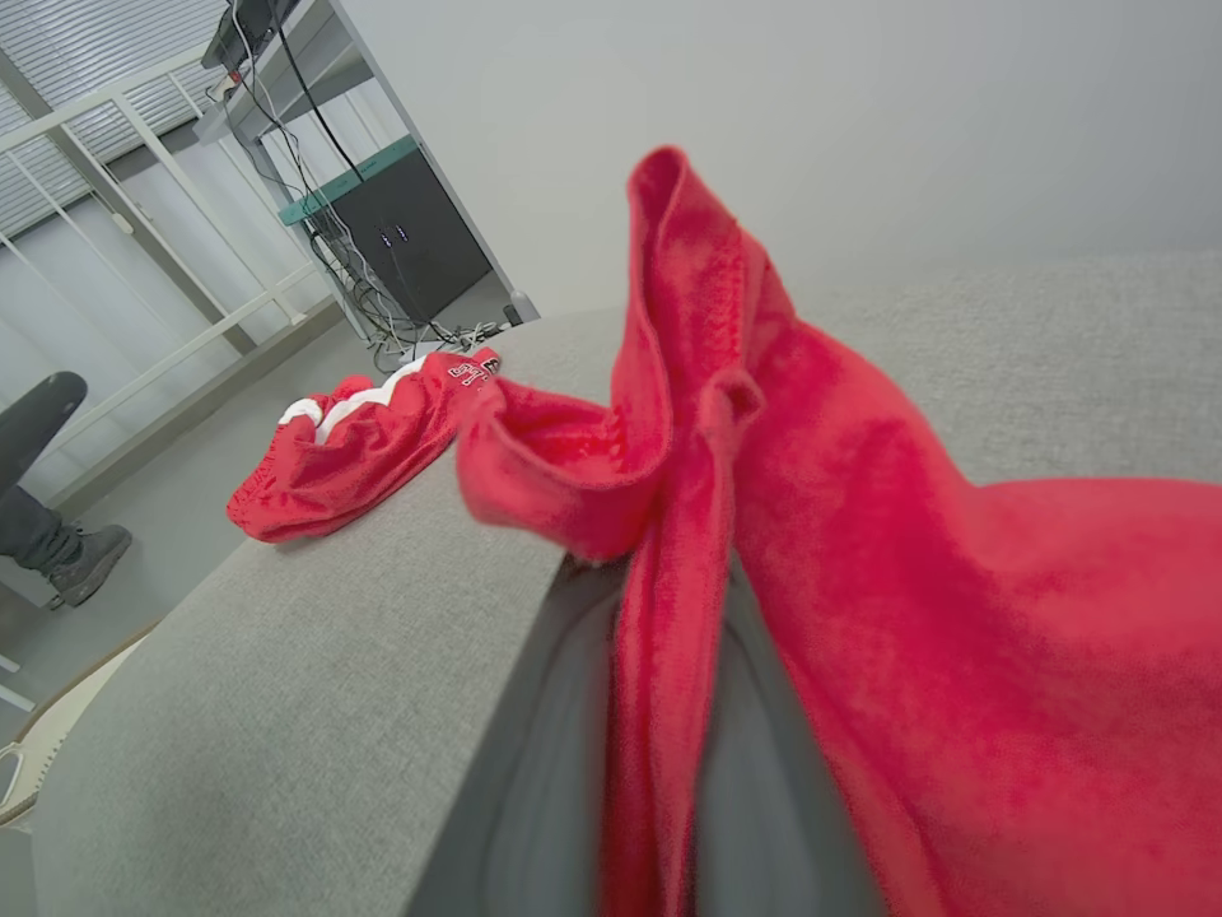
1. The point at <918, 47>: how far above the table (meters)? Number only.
0.000
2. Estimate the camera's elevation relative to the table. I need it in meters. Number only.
0.153
